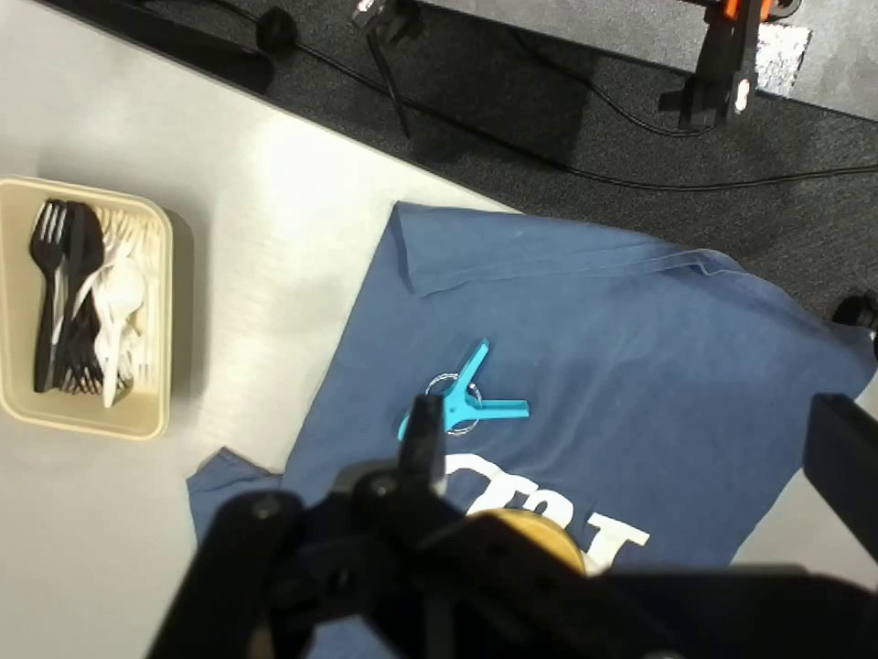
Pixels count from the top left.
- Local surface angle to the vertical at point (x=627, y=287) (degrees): 88
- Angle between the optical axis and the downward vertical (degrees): 21
